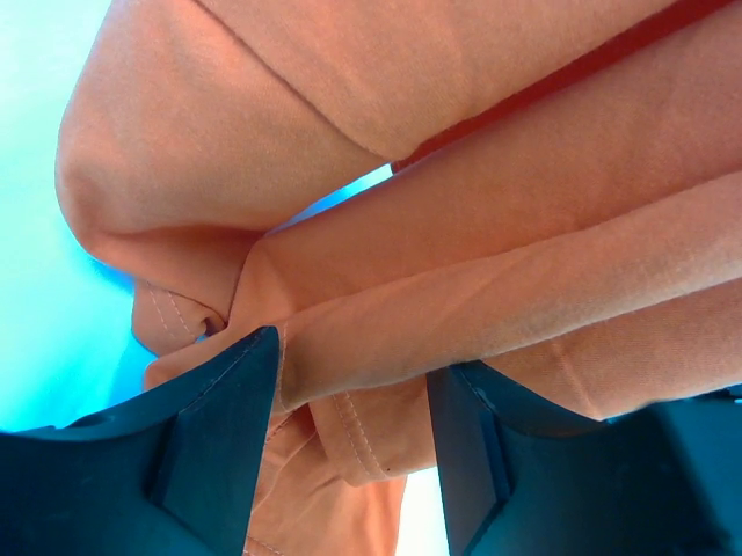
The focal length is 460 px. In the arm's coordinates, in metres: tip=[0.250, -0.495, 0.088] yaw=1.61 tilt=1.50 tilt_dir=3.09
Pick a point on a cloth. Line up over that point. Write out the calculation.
Cloth: at (560, 248)
Going straight down, the gripper lands at: (237, 376)
Offset right in the picture ~ -0.011 m, after correcting for the viewing angle (in raw pixels, the point is right of the landing spot)
Offset up in the picture ~ -0.004 m
Picture right, in the arm's axes = (cos(yaw), sin(yaw)) = (cos(1.61), sin(1.61)) = (-0.039, 0.999)
Picture up, in the arm's axes = (-sin(yaw), cos(yaw)) = (-0.999, -0.039)
Move = offset right * picture right + offset up * picture up = -0.011 * (-0.039, 0.999) + (-0.004) * (-0.999, -0.039) = (0.004, -0.011) m
Goal = tip + move = (0.250, -0.495) + (0.004, -0.011) = (0.254, -0.506) m
Distance to move = sqrt(0.004**2 + (-0.011)**2) = 0.012 m
Lined up already (within 0.02 m)? 0.012 < 0.02, so yes
